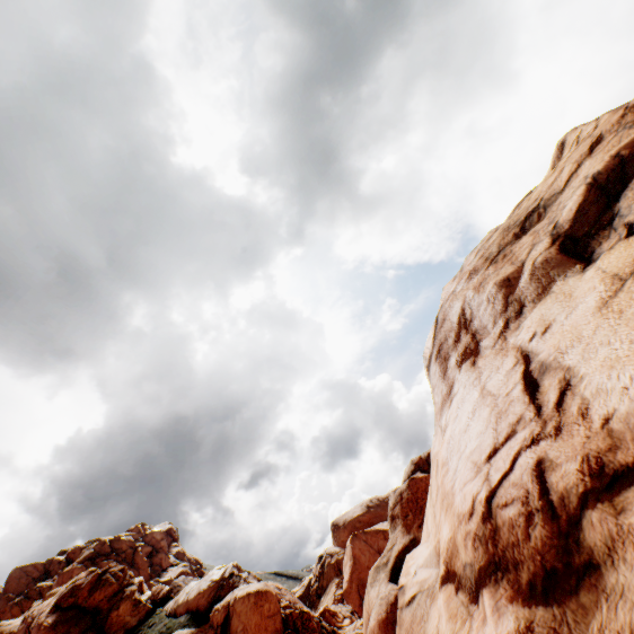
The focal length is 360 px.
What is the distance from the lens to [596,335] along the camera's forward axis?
6061 mm

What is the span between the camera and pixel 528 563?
208 inches

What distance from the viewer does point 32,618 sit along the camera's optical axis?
42.8 m

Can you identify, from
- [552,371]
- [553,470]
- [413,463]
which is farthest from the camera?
[413,463]

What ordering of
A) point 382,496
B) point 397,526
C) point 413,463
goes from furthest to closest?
point 382,496
point 413,463
point 397,526

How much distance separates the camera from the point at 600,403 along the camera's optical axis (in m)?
5.29

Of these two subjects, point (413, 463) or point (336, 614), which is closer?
point (413, 463)

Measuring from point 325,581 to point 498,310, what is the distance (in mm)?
76200

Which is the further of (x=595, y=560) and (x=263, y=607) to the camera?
(x=263, y=607)

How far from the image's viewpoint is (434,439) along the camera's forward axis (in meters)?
11.2

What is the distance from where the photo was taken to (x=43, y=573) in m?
77.7

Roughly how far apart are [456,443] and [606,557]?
4.44 meters

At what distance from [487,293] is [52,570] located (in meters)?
107

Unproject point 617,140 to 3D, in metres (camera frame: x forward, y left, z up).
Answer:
(8.89, -7.16, 4.23)

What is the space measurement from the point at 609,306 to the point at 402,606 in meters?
7.69

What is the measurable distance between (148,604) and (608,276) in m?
53.1

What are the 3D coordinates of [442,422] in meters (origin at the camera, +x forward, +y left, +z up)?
(10.87, -3.65, -3.08)

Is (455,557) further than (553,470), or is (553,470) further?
(455,557)

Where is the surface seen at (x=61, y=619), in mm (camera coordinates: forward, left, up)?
(39426, 28357, -33446)

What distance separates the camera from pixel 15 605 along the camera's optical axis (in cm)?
6753

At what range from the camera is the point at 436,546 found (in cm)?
849

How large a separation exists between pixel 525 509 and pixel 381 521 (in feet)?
262

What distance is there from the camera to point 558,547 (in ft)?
16.2
